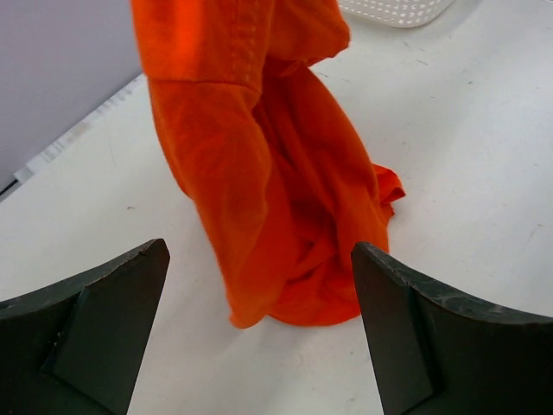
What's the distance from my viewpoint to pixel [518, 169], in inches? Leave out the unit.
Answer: 14.3
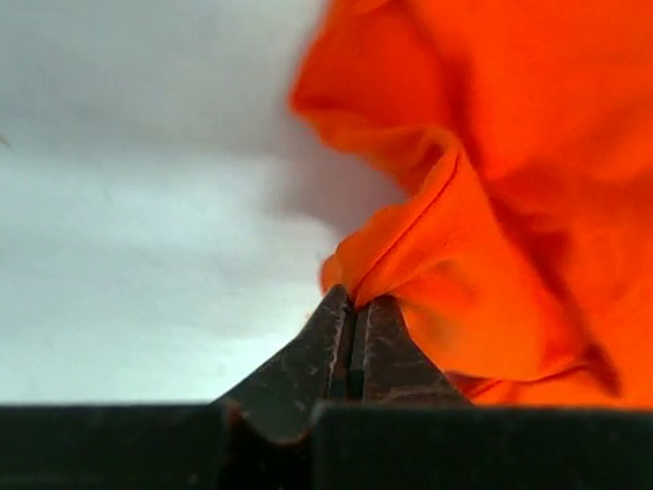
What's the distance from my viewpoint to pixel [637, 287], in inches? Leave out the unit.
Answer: 8.5
